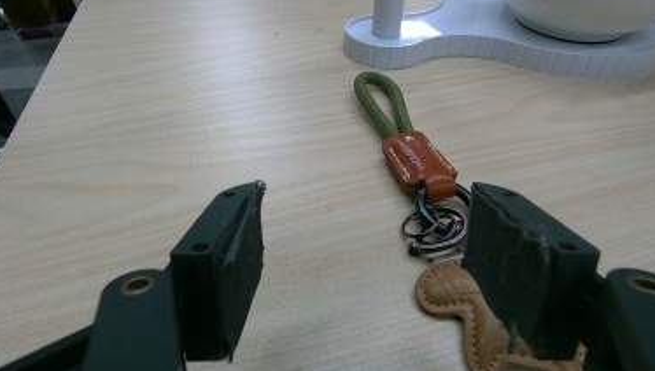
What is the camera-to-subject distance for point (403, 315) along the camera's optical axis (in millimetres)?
127

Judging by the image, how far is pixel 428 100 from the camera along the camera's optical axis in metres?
0.226

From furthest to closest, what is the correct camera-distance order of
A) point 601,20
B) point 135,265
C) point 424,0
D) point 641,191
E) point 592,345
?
point 424,0 → point 601,20 → point 641,191 → point 135,265 → point 592,345

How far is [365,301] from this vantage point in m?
0.131

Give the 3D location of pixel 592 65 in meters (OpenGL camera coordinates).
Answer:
(0.175, 0.079, -0.245)

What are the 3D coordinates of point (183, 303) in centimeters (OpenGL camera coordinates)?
(-2.6, -2.2, -7.0)

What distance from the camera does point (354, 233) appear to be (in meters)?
0.152

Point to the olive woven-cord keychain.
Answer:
(382, 102)

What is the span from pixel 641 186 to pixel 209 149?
0.683ft

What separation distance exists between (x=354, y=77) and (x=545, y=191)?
0.430ft

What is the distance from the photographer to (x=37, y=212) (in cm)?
15.8

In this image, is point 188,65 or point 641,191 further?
point 188,65

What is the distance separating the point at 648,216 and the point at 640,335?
14.7 cm

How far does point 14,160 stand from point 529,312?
22.0 centimetres

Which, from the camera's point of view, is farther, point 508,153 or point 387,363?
point 508,153

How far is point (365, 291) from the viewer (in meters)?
0.134

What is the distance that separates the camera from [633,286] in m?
0.061

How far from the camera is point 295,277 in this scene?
138mm
